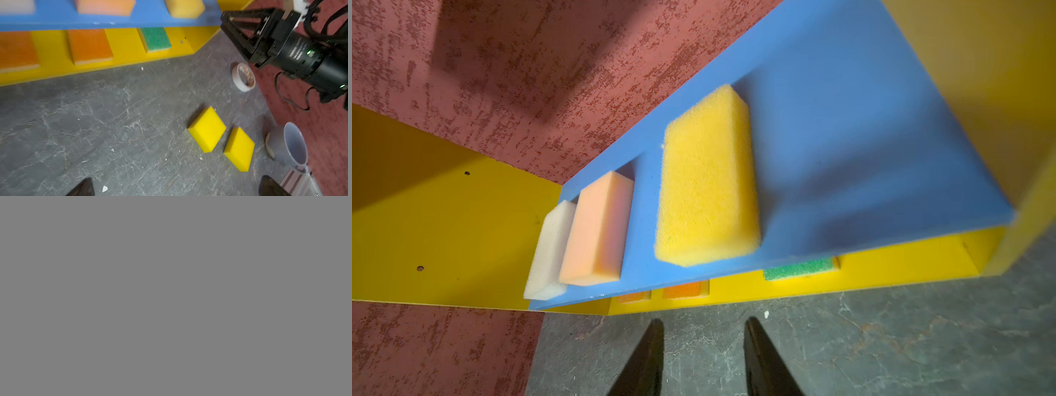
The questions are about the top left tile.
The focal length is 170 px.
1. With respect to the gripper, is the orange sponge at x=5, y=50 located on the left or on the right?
Left
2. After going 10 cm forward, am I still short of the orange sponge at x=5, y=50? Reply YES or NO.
YES
